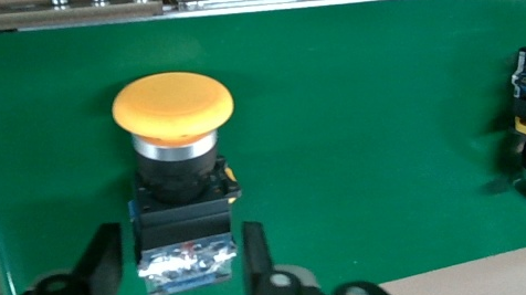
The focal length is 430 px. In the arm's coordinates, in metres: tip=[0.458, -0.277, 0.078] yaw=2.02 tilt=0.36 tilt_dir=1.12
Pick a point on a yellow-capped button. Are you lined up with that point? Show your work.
Yellow-capped button: pixel (175, 178)
Going straight down, the gripper lands at: (182, 246)
Gap right in the image ≈ -0.001 m
Gap up in the image ≈ 0.036 m
Image right, in the arm's axes = (cos(yaw), sin(yaw)) = (cos(2.02), sin(2.02)) = (-0.434, 0.901)
Image up, in the arm's axes = (-sin(yaw), cos(yaw)) = (-0.901, -0.434)
Move = gap right × image right + gap up × image up = -0.001 × (-0.434, 0.901) + 0.036 × (-0.901, -0.434) = (-0.032, -0.017) m
Target = tip + move = (0.458, -0.277) + (-0.032, -0.017) = (0.426, -0.294) m
Length of the move = √((-0.032)² + (-0.017)²) = 0.036 m
Lined up (within 0.02 m)? 0.036 ≥ 0.02, so no
